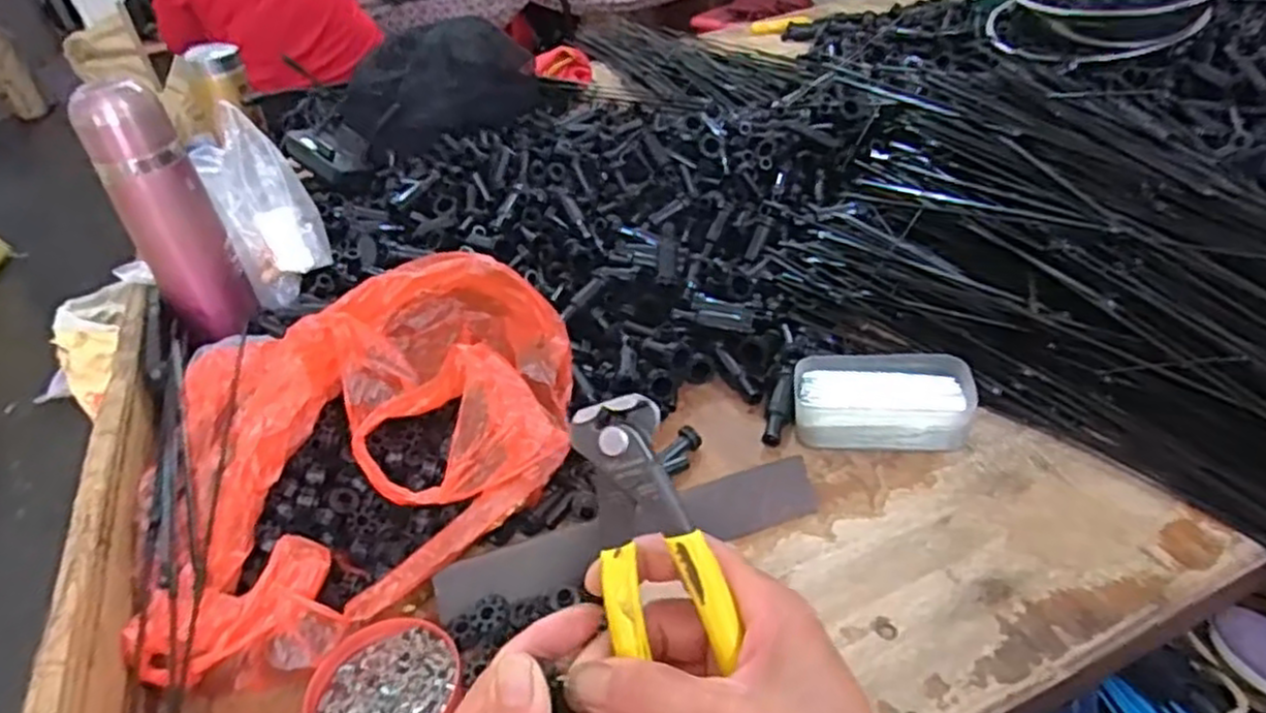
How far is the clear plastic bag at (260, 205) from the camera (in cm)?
67.4
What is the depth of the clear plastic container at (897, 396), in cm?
54.9
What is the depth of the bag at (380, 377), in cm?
48.9
